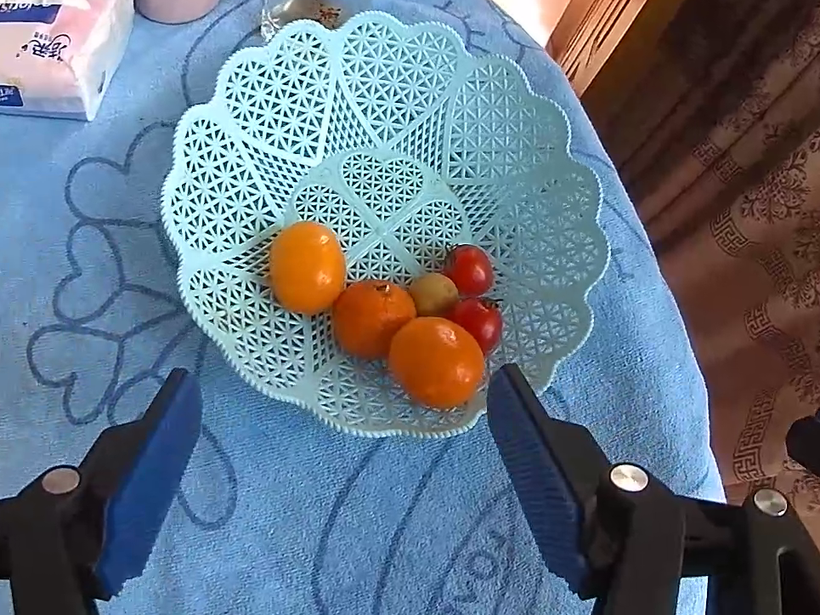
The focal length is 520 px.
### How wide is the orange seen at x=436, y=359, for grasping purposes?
~0.042m

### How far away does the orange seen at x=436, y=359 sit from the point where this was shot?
~0.210m

